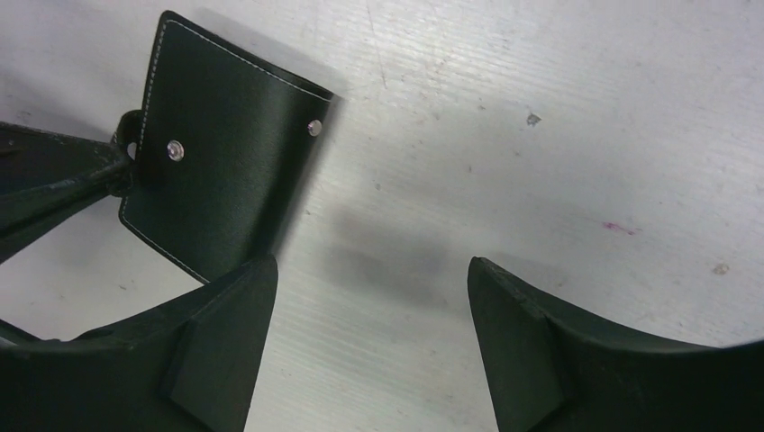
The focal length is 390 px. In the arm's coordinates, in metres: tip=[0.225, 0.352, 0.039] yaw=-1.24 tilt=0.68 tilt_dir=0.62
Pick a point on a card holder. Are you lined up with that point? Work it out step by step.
Card holder: at (234, 112)
Where the gripper would land, going straight down: (388, 239)
Gap right in the picture ≈ -0.059 m
Gap up in the picture ≈ 0.056 m
Picture right, in the arm's axes = (cos(yaw), sin(yaw)) = (cos(-1.24), sin(-1.24)) = (0.325, -0.946)
Picture up, in the arm's axes = (-sin(yaw), cos(yaw)) = (0.946, 0.325)
Move = gap right × picture right + gap up × picture up = -0.059 × (0.325, -0.946) + 0.056 × (0.946, 0.325) = (0.034, 0.074) m
Target = tip + move = (0.225, 0.352) + (0.034, 0.074) = (0.259, 0.426) m
Distance to move = √(0.034² + 0.074²) = 0.081 m
Lined up (within 0.02 m)? 0.081 ≥ 0.02, so no
